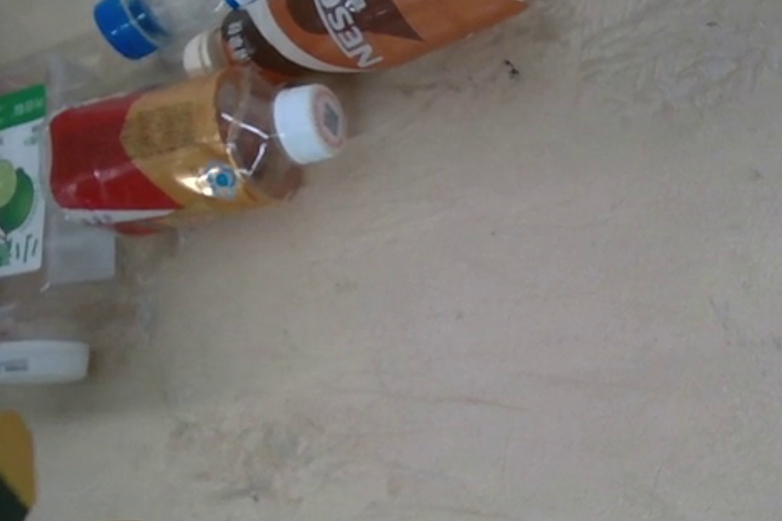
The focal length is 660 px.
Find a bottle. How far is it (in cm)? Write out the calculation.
Position in the image: (159, 158)
Opposite edges: (50, 183), (343, 114)
Apparent size = √((343 - 50)² + (183 - 114)²) = 301 px
True size ≈ 12.9 cm
Distance from the camera = focal length · true size / apparent size = 660 · 12.9 / 301 = 28.3 cm
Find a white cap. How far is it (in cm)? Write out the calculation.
Position in the image: (308, 113)
Opposite edges: (301, 85), (320, 160)
Apparent size = √((320 - 301)² + (160 - 85)²) = 77 px
True size ≈ 3.0 cm
Distance from the camera = focal length · true size / apparent size = 660 · 3.0 / 77 = 25.7 cm
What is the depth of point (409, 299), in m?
0.283
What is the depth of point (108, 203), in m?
0.279
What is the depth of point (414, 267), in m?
0.284
